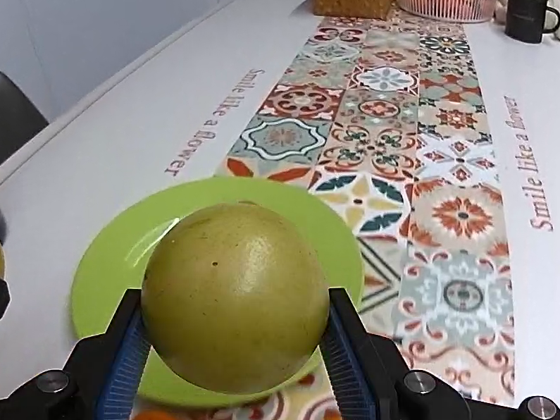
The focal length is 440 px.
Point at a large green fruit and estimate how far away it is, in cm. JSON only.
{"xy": [234, 287], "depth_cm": 8.6}
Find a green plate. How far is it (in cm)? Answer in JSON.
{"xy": [113, 264], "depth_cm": 34.6}
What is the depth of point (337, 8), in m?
0.85
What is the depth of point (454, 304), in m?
0.29
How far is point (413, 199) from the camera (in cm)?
38.6
